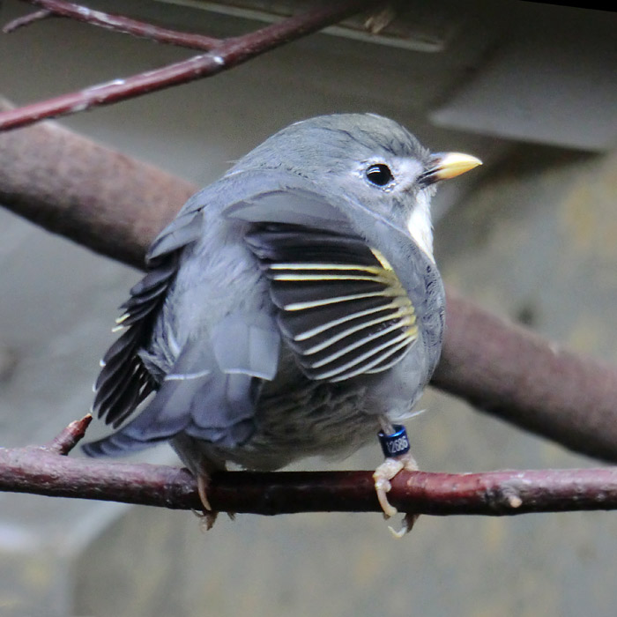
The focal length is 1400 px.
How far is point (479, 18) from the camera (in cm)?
40.4
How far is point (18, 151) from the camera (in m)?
0.419
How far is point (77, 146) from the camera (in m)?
0.426
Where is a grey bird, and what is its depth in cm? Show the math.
Position in the image: (285, 304)
Opposite edges: (94, 456), (422, 149)
Size in pixels = √((422 - 94)² + (456 - 149)²) = 449 px
Actual size ≈ 10.0 cm
Depth = focal length × actual size / size in pixels = 1400 × 10.0 / 449 = 31.2 cm
